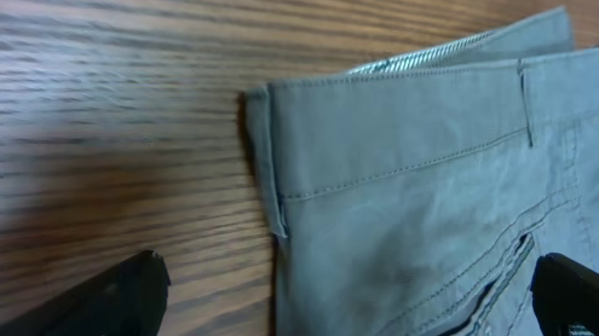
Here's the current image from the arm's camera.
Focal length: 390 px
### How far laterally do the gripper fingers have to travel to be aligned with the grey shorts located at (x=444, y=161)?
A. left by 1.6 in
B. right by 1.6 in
B

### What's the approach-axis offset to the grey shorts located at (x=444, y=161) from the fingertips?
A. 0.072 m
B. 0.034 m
A

